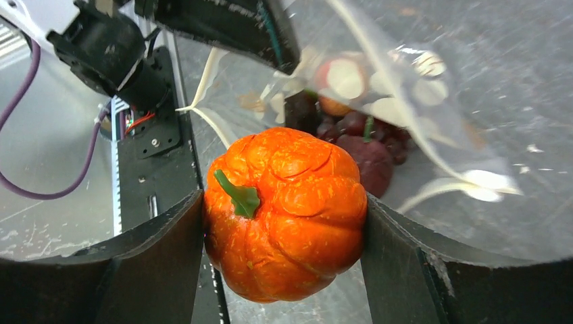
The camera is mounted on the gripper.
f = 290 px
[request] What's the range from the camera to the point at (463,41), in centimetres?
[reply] 35
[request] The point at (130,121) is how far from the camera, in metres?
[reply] 0.45
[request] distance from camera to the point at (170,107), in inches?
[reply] 17
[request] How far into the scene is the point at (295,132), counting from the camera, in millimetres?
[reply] 131
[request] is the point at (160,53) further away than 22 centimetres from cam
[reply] Yep
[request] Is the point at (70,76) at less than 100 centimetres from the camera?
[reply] Yep
